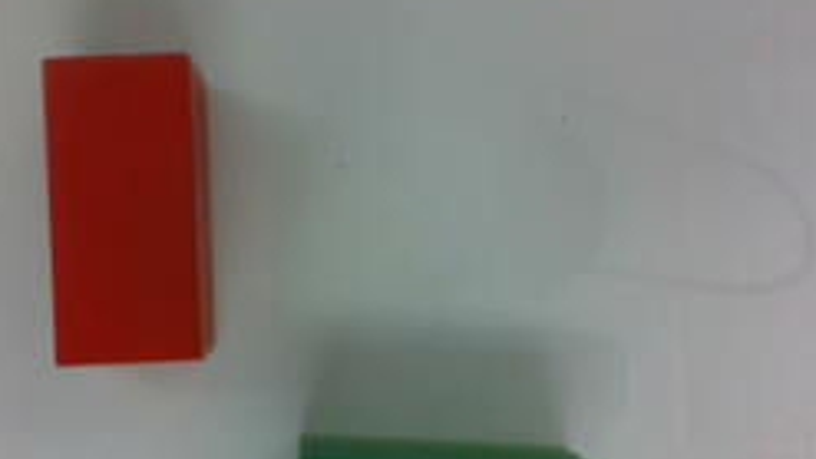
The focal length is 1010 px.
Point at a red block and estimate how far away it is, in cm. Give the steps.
Location: (127, 117)
Endpoints: (123, 58), (137, 362)
Size in the image = √((137 - 123)² + (362 - 58)²) = 304 px
Actual size ≈ 5.8 cm
Depth = focal length · actual size / size in the image = 1010 · 5.8 / 304 = 19.3 cm
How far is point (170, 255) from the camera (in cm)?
19.6
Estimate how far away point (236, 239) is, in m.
0.22
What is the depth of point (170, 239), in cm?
19.5
